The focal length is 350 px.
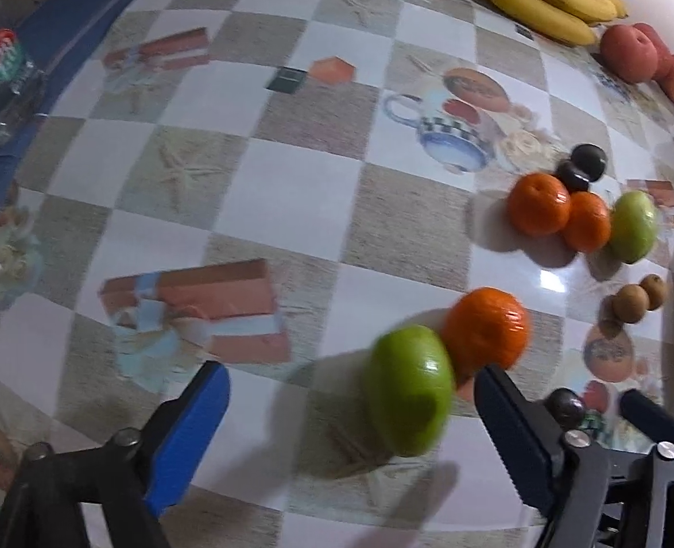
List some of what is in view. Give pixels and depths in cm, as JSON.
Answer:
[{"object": "oval green fruit", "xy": [410, 390], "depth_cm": 12.3}, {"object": "round orange tangerine", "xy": [487, 334], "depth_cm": 13.3}, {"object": "checkered-cloth desk", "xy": [241, 184], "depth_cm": 17.7}]

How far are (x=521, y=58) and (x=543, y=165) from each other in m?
0.116

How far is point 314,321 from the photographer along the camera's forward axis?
160mm

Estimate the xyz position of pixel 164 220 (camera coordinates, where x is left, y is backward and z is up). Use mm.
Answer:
(91, -168, 28)

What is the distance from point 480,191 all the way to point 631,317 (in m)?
0.127

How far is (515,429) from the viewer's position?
0.283 feet

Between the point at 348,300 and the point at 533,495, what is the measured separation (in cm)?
11.6

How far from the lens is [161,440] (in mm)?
72

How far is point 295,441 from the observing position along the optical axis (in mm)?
144

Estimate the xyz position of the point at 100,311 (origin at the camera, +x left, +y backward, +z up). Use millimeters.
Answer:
(122, -152, -19)

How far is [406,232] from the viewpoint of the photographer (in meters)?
0.176

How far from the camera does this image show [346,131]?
0.191m

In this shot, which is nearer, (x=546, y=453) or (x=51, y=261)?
(x=546, y=453)

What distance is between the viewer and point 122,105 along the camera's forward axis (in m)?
0.188

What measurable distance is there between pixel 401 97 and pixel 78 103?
23.5 cm

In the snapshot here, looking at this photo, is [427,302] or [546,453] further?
[427,302]

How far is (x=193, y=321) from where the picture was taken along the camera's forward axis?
0.509 feet

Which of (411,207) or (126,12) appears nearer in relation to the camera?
(411,207)
